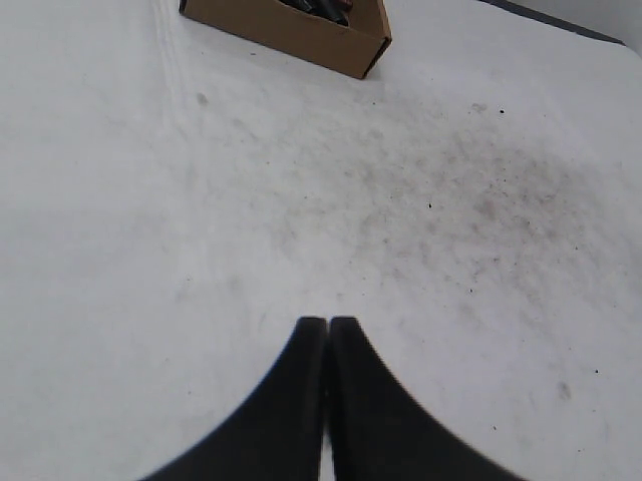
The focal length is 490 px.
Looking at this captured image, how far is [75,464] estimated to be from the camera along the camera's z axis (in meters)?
0.17

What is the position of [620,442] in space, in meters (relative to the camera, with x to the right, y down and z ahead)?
(0.165, 0.124, 0.276)

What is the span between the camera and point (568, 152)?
0.48m

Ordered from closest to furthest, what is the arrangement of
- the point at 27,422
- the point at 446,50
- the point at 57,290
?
the point at 27,422 → the point at 57,290 → the point at 446,50

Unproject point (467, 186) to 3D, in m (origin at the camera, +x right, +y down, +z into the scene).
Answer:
(0.109, -0.024, 0.371)

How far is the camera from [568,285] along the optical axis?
0.35 metres

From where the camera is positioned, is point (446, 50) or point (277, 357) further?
point (446, 50)

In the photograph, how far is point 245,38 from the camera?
0.37 meters

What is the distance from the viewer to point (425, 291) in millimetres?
285

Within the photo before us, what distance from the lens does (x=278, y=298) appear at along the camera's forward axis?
24.0 centimetres

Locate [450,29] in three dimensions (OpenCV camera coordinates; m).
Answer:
(0.142, -0.210, 0.551)

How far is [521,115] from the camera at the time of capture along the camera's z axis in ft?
1.60

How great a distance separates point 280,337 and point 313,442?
0.16 metres

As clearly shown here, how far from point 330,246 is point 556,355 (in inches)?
5.98

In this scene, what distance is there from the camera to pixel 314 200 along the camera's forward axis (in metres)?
0.29

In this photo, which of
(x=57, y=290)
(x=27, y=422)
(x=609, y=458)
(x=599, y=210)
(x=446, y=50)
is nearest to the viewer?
(x=27, y=422)

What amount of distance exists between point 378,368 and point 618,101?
67.9cm

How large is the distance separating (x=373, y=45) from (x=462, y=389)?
255 mm

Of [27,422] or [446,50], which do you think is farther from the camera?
[446,50]

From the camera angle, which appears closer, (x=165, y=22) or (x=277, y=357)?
(x=277, y=357)

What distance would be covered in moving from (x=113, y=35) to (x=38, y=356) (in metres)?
0.21

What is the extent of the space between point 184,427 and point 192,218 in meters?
0.10

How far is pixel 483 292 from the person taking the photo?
1.001 ft
